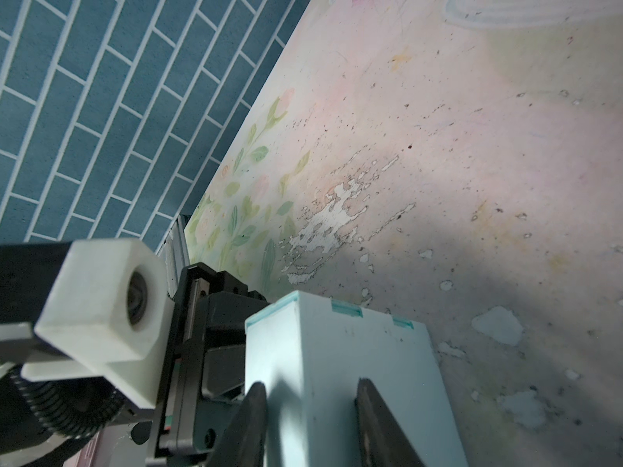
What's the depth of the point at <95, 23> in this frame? Approximately 39.8 cm
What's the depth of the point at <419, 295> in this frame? Approximately 17.1 cm
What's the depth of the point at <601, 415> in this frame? Approximately 10.5 cm
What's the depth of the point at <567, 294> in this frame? Approximately 12.5 cm
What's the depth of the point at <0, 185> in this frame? Approximately 43.1 cm
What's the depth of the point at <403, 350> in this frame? Approximately 13.0 cm
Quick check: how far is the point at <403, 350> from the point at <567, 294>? Approximately 8.0 cm
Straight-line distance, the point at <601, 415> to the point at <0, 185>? Approximately 72.3 cm
